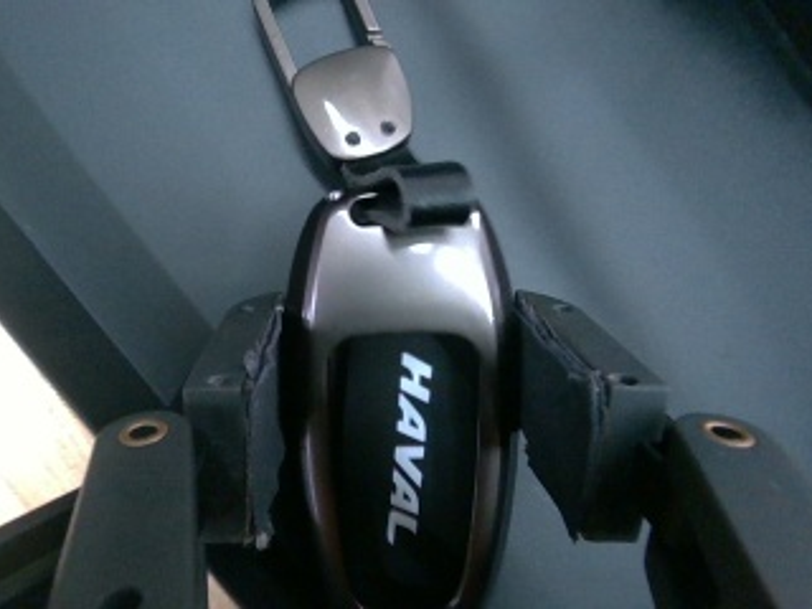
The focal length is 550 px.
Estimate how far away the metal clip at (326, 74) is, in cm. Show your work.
True size ~ 2.2 cm
Endpoints: (288, 91), (389, 48)
Size in the image = sqrt((389 - 288)**2 + (91 - 48)**2) = 110 px
Distance from the camera = focal length * true size / size in the image = 550 * 2.2 / 110 = 11.0 cm
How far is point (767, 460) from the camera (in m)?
0.06
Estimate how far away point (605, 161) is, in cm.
11.6
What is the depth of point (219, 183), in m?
0.11
